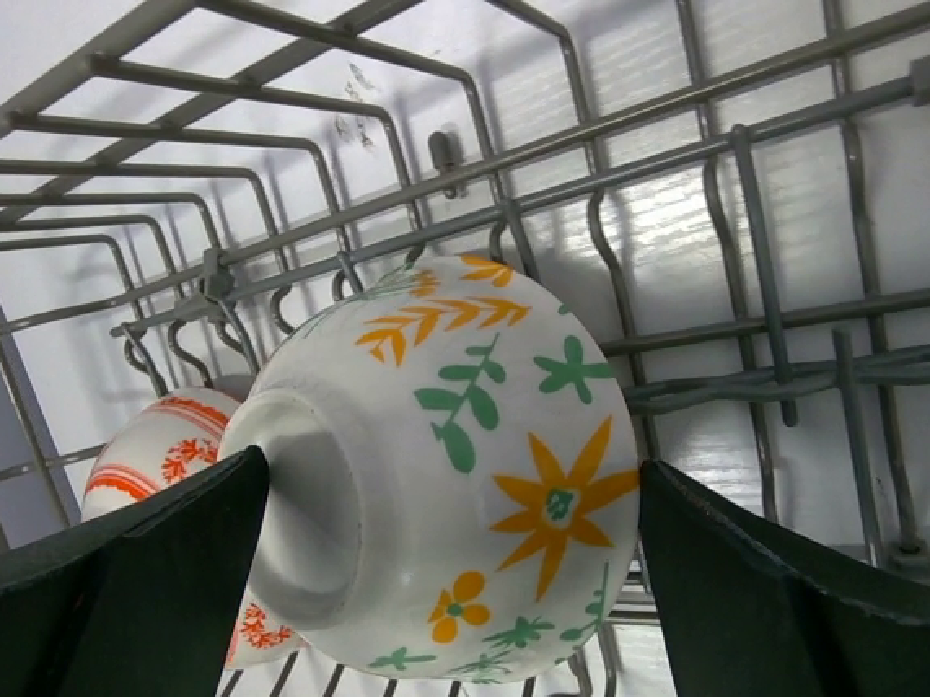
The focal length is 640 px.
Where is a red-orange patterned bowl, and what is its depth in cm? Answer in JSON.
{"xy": [163, 448], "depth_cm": 21.3}
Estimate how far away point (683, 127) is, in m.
0.158
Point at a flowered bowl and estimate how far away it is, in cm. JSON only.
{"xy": [513, 424], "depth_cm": 12.4}
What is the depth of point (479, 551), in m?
0.121
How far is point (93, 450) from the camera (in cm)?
31.2
